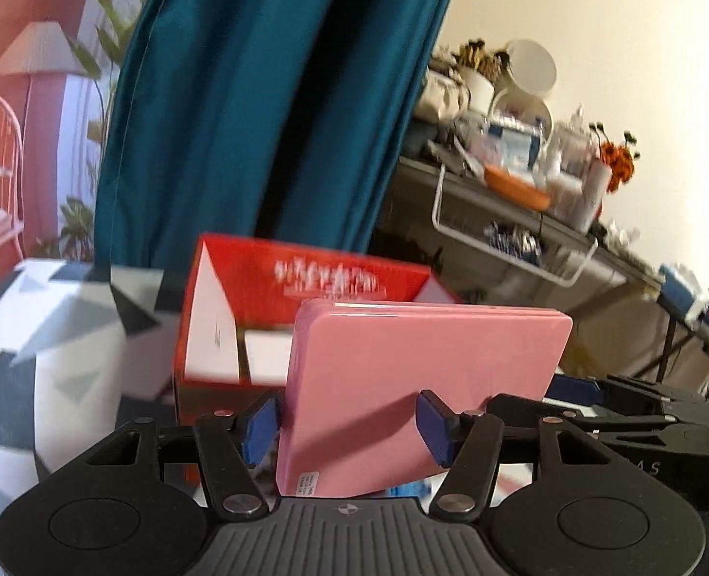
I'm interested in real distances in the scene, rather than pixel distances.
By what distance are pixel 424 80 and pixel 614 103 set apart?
2.647ft

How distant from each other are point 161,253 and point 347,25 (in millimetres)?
435

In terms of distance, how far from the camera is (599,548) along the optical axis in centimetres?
3.8

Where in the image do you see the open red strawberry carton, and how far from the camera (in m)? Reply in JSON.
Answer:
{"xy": [258, 284], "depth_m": 0.421}

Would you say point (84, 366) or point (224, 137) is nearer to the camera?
point (84, 366)

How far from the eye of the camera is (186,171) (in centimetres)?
43.7

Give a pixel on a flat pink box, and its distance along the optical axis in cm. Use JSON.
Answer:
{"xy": [423, 362], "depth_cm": 15.1}

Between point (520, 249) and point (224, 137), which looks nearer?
point (224, 137)

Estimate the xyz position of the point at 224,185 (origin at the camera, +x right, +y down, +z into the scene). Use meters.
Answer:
(-0.178, -0.144, 0.467)

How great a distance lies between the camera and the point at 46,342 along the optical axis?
1.011 feet

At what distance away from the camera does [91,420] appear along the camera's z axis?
0.259 metres

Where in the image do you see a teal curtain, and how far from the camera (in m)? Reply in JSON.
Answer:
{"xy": [268, 128], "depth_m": 0.439}

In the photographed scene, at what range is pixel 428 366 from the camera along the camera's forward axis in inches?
6.04

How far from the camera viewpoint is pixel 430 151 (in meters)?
0.715

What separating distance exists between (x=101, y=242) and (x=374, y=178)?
0.460 meters

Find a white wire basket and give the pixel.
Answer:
(511, 245)

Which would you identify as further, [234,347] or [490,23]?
[490,23]

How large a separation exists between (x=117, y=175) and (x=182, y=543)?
0.504m

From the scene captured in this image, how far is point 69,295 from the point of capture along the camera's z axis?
0.392 meters

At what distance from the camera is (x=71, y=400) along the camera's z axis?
0.873 ft

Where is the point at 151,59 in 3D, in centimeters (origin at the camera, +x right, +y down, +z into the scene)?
(-23.8, -27.8, 32.0)
